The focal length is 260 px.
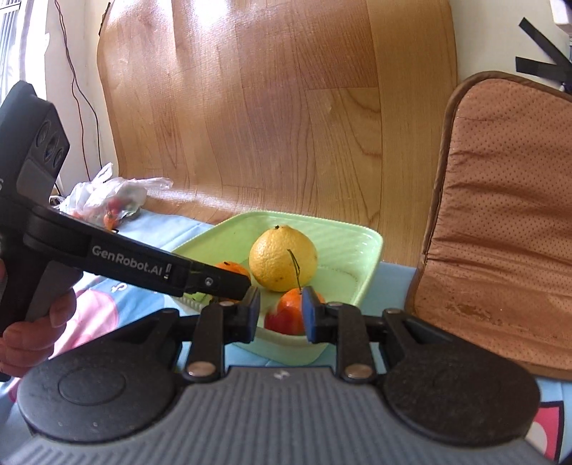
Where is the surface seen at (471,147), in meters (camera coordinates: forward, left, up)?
(0.212, -0.198, 0.084)

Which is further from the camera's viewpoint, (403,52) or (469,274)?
(469,274)

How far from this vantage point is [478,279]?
0.228 m

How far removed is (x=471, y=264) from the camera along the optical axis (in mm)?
246

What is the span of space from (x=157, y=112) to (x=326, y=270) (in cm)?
43.7

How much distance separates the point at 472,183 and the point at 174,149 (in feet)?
1.609

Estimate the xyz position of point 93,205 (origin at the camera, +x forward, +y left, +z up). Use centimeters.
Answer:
(42.8, 36.1, 4.7)

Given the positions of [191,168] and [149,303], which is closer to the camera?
[149,303]

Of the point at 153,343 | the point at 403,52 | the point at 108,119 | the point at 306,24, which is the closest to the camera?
the point at 153,343

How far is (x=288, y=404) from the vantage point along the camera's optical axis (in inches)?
1.73

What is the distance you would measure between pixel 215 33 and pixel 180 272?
36.1cm

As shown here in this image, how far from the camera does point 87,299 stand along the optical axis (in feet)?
0.808

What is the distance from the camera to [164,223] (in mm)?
434

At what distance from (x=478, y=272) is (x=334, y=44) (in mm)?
299

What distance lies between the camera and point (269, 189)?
1.310ft

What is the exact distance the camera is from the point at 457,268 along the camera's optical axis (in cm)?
25.1

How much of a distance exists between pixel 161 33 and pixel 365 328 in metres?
0.539

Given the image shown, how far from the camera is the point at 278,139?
34.7 centimetres

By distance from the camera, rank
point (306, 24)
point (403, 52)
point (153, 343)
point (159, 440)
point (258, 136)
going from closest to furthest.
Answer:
point (159, 440) < point (153, 343) < point (403, 52) < point (306, 24) < point (258, 136)

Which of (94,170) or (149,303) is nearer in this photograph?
(149,303)

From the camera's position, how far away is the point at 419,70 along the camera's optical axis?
21.0 cm

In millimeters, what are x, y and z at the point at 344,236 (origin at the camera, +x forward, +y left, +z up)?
(276, -69, -8)

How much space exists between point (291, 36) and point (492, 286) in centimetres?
35.5
